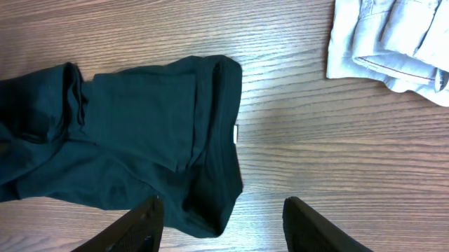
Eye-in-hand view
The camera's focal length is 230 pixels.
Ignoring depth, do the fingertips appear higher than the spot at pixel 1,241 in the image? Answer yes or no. yes
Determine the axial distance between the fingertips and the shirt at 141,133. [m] 0.204
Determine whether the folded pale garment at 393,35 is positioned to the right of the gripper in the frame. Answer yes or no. yes
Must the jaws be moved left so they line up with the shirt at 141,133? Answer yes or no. yes
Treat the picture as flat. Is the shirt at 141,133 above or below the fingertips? above
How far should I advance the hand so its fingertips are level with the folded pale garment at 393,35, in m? 0.137
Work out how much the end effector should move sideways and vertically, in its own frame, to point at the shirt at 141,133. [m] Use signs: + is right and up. [-0.112, -0.068]
